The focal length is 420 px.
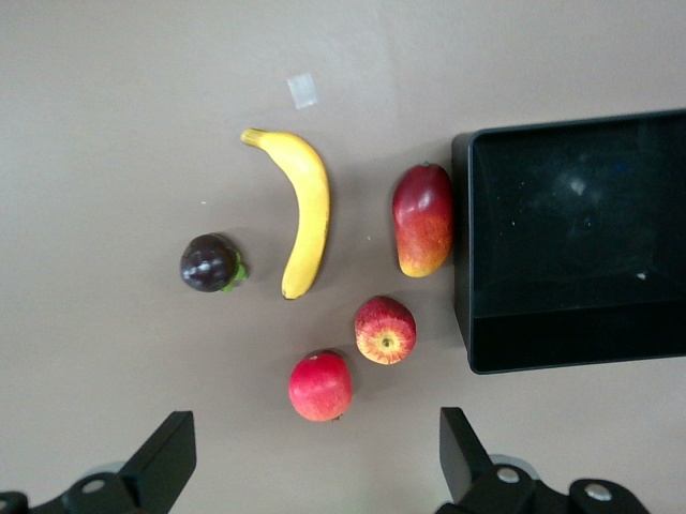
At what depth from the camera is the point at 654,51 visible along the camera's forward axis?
407 millimetres

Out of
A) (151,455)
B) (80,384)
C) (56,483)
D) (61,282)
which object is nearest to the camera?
(151,455)

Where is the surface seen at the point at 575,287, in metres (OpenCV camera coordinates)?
(0.274, 0.031, 0.496)

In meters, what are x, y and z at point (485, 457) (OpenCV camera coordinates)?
(0.039, 0.055, 0.117)

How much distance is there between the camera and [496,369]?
1.368 ft

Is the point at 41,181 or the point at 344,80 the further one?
the point at 41,181

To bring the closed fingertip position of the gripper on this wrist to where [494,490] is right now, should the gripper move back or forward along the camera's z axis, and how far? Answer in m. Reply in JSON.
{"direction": "back", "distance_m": 0.065}

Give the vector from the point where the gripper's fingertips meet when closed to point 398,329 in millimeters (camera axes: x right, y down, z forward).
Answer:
(66, 11, 284)

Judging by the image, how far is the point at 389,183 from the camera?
454mm

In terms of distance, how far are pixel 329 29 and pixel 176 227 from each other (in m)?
0.267

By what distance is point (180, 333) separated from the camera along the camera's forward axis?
0.518 metres

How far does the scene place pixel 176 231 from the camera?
47.2 cm

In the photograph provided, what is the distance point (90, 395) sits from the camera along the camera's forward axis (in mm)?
551

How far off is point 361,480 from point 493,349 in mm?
303

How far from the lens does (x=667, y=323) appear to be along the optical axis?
1.502ft

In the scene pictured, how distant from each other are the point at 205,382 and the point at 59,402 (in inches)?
8.01

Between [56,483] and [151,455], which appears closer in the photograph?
[151,455]

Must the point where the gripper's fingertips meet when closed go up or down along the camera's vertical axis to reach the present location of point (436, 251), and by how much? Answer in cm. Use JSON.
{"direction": "up", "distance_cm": 7.3}

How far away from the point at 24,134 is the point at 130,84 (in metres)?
0.131

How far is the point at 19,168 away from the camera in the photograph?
0.448m

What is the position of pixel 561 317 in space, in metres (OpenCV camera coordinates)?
(0.256, 0.067, 0.492)

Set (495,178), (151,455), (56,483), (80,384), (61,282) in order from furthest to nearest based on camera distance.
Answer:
1. (56,483)
2. (80,384)
3. (61,282)
4. (495,178)
5. (151,455)

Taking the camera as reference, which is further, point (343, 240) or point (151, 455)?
point (343, 240)

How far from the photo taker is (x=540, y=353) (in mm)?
434

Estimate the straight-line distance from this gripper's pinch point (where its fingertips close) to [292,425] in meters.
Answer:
0.439

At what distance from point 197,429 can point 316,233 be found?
34.0 centimetres

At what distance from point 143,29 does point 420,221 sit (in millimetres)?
330
